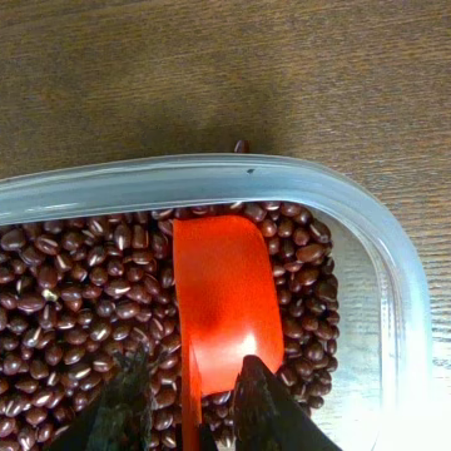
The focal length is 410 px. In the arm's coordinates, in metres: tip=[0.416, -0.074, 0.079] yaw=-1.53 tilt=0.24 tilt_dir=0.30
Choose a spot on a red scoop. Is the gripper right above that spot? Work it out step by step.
Red scoop: at (224, 295)
Spot straight below the gripper: (201, 340)
Error right in the image ≈ 0.005 m
Error up in the image ≈ 0.011 m
Image right, in the arm's axes = (cos(yaw), sin(yaw)) = (cos(-1.53), sin(-1.53)) = (0.041, -0.999)
Image up, in the arm's axes = (-sin(yaw), cos(yaw)) = (0.999, 0.041)
Move = error right × image right + error up × image up = 0.005 × (0.041, -0.999) + 0.011 × (0.999, 0.041) = (0.011, -0.005) m
Target = tip + move = (0.416, -0.074) + (0.011, -0.005) = (0.427, -0.079) m
Distance to move = √(0.011² + (-0.005)²) = 0.012 m
Lined up (within 0.02 m)? 0.012 < 0.02, so yes
